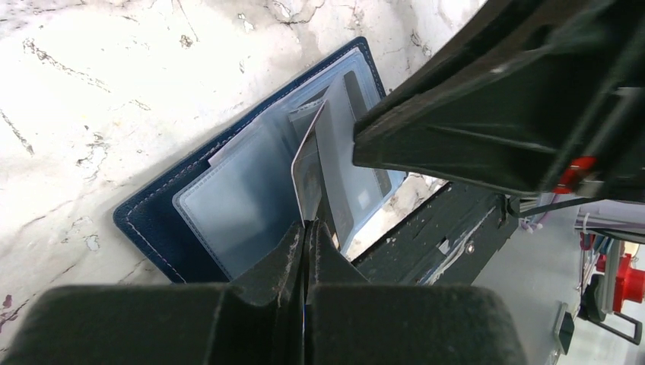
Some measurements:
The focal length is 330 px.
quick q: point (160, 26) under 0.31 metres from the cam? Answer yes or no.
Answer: yes
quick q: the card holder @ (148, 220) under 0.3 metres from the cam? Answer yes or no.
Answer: yes
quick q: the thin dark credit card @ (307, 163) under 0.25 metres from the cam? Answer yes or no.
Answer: yes
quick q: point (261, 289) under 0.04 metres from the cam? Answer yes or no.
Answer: no
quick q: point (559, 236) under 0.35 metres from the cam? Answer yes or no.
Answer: no
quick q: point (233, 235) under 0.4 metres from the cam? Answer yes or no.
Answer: yes
